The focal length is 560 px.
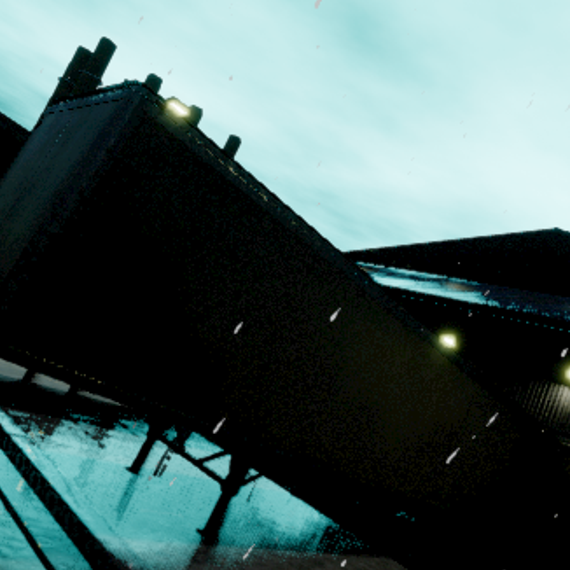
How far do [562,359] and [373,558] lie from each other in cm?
1105

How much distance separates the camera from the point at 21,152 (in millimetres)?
7546

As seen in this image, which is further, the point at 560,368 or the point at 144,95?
the point at 560,368

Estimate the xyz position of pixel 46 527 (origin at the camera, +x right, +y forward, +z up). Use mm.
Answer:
(-2511, 6427, -2649)

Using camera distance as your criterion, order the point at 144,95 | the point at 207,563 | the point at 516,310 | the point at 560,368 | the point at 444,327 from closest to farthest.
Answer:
the point at 144,95 → the point at 207,563 → the point at 516,310 → the point at 560,368 → the point at 444,327

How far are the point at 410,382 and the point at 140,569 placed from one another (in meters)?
4.93

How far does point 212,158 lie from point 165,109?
2.16ft

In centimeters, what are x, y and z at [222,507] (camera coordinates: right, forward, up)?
(-74, 725, -288)

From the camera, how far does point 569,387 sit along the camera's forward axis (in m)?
16.2

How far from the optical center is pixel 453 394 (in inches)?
384

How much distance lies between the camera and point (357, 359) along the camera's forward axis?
26.6ft

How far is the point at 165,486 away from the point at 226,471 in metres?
2.76

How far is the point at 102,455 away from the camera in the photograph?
9.31 meters

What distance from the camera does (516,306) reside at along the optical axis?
42.4 ft

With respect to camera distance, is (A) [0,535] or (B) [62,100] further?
(B) [62,100]

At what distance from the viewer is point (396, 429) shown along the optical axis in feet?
29.1

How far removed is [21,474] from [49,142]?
13.8 ft

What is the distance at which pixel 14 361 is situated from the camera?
5468 mm

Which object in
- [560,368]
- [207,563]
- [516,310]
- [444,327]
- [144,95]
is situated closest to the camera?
[144,95]

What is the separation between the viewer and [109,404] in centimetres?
1397

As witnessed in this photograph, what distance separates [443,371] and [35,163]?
670 centimetres

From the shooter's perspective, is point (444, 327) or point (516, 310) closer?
point (516, 310)

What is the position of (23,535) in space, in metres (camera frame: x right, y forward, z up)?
(-2.65, 6.21, -2.64)
